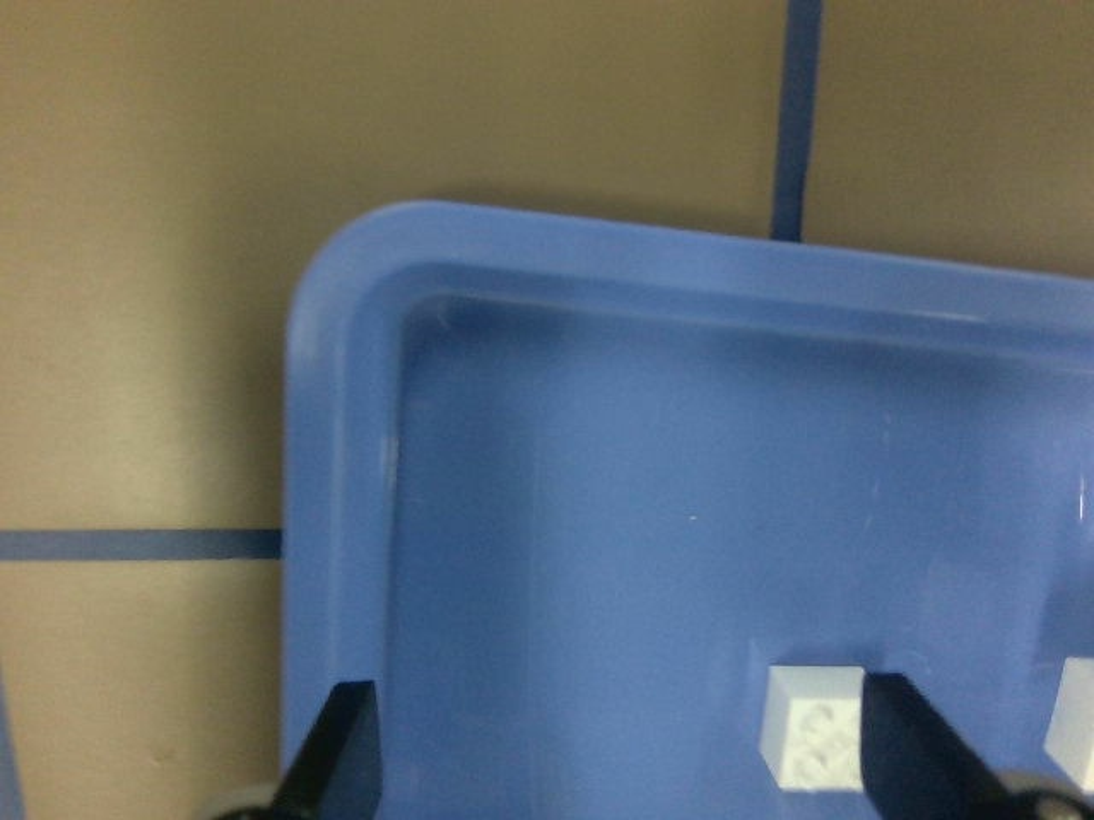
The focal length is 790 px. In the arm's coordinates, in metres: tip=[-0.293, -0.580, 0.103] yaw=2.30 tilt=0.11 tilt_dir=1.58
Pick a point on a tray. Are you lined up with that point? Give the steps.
Tray: at (612, 470)
Where the gripper would land: (563, 524)
Error right in the image ≈ 0.017 m
Error up in the image ≈ 0.018 m
Image right, in the arm's axes = (cos(yaw), sin(yaw)) = (cos(2.30), sin(2.30)) = (-0.666, 0.746)
Image up, in the arm's axes = (-sin(yaw), cos(yaw)) = (-0.746, -0.666)
Move = error right × image right + error up × image up = 0.017 × (-0.666, 0.746) + 0.018 × (-0.746, -0.666) = (-0.025, 0.001) m
Target = tip + move = (-0.293, -0.580) + (-0.025, 0.001) = (-0.318, -0.579) m
Distance to move = √((-0.025)² + 0.001²) = 0.025 m
Lined up (within 0.02 m)? 0.025 ≥ 0.02, so no
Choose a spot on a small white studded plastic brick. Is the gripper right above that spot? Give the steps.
Small white studded plastic brick: at (814, 701)
Where the gripper would land: (563, 524)
Error right in the image ≈ 0.088 m
Error up in the image ≈ -0.068 m
Image right, in the arm's axes = (cos(yaw), sin(yaw)) = (cos(2.30), sin(2.30)) = (-0.666, 0.746)
Image up, in the arm's axes = (-sin(yaw), cos(yaw)) = (-0.746, -0.666)
Move = error right × image right + error up × image up = 0.088 × (-0.666, 0.746) + (-0.068) × (-0.746, -0.666) = (-0.008, 0.111) m
Target = tip + move = (-0.293, -0.580) + (-0.008, 0.111) = (-0.301, -0.469) m
Distance to move = √((-0.008)² + 0.111²) = 0.111 m
Lined up (within 0.02 m)? 0.111 ≥ 0.02, so no
